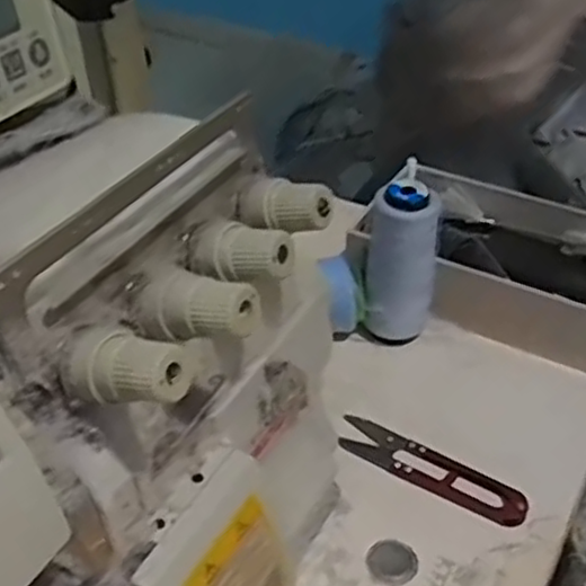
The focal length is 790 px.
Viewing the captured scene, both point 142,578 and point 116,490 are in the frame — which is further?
point 142,578

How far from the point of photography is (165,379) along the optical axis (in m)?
0.224

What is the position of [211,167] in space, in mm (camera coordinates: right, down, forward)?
(-30, -46, 298)

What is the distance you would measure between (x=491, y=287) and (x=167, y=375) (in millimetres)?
330

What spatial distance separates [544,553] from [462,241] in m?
0.204

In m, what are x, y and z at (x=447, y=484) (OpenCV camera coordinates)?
(0.088, 0.109, 0.438)

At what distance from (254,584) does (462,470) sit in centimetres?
16.5

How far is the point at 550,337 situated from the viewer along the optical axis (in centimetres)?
51.2

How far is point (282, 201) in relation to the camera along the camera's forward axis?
0.295 m

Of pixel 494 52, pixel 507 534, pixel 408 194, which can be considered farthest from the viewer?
pixel 494 52

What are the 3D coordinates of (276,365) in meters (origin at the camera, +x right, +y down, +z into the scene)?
(-0.007, 0.032, 0.343)

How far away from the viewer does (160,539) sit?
29.2 centimetres

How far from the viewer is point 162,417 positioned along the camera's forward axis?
28.9 cm

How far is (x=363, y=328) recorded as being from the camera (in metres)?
0.532

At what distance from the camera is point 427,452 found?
45.3 centimetres

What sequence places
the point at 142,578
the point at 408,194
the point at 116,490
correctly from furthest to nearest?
1. the point at 408,194
2. the point at 142,578
3. the point at 116,490

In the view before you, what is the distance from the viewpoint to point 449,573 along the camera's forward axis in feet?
1.302

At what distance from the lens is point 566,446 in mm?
464

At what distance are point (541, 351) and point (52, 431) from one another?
0.374 metres

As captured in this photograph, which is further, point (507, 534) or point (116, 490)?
point (507, 534)

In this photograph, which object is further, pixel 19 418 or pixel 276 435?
pixel 276 435

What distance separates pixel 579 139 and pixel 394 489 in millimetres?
1375

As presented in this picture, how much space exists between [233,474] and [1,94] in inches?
6.78
